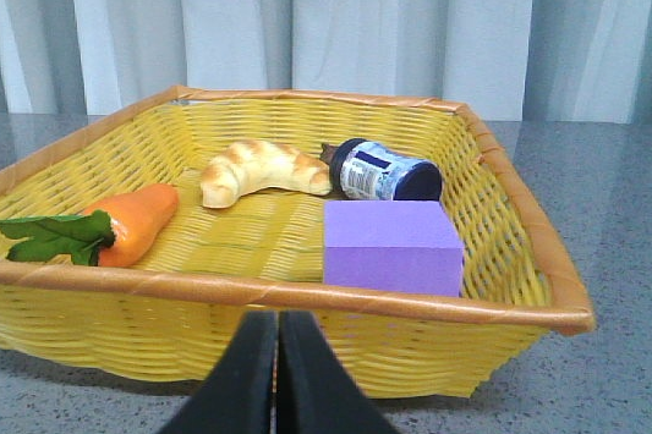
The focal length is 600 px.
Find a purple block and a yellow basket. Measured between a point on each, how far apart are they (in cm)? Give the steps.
Purple block: at (395, 246), depth ≈ 26.3 cm
Yellow basket: at (155, 320), depth ≈ 24.1 cm
Gap in the image plane ≈ 10.4 cm
Depth gap = 26.3 - 24.1 = 2.2 cm
Total distance = √(gap in the image plane² + depth gap²) = √(10.4² + 2.2²) = 10.6 cm
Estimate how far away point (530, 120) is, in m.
0.77
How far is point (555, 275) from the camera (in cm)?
23.8
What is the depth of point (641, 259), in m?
0.41
